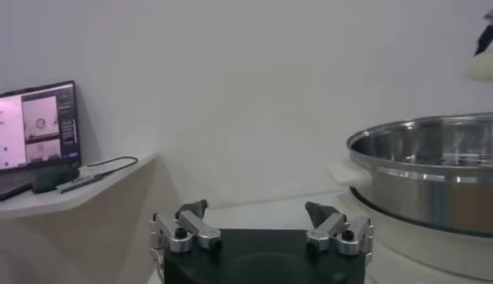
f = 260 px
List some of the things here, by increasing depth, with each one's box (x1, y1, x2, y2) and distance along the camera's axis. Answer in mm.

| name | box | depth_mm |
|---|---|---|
| stainless steel steamer pot | [347, 113, 493, 238] | 266 |
| black laptop | [0, 81, 81, 201] | 761 |

